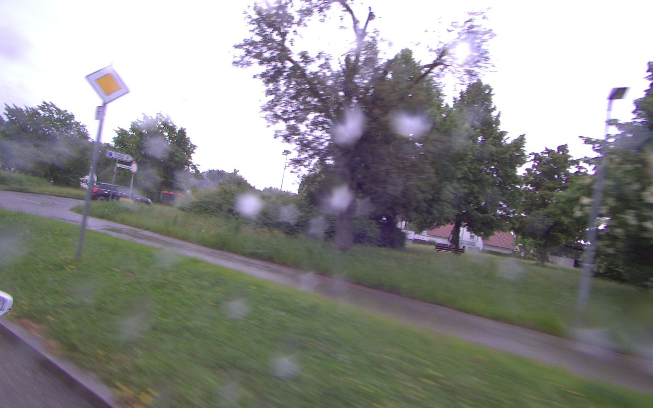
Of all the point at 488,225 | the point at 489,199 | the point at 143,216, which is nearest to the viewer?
the point at 143,216

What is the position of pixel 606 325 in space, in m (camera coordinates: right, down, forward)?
(4.38, 1.71, 5.29)

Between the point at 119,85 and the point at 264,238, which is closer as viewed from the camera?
the point at 119,85

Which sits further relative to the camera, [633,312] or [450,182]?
[450,182]

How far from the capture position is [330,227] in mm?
12831

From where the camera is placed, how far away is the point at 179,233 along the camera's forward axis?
1041 centimetres

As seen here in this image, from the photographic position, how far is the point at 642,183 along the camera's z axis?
23.4 feet

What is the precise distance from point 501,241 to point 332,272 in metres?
71.7

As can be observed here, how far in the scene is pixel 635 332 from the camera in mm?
5360

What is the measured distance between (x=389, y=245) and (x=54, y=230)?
12.4 meters

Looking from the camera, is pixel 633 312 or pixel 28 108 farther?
pixel 28 108

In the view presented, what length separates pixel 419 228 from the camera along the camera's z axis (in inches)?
920

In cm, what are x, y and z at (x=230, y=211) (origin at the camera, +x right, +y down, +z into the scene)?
(-385, -6, 1321)

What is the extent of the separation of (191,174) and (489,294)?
35.3 m

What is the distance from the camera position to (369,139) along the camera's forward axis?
8.34m

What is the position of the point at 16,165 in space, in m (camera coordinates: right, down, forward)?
(-23.25, -3.46, 25.03)

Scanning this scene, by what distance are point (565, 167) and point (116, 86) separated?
98.7 ft

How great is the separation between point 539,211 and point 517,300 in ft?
77.0

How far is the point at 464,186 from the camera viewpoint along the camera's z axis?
62.0 feet

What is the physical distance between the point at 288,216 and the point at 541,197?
22210 mm

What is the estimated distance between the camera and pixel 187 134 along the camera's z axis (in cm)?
3516

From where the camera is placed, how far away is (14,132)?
30.9 m

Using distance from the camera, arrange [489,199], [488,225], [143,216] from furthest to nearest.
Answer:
[488,225], [489,199], [143,216]
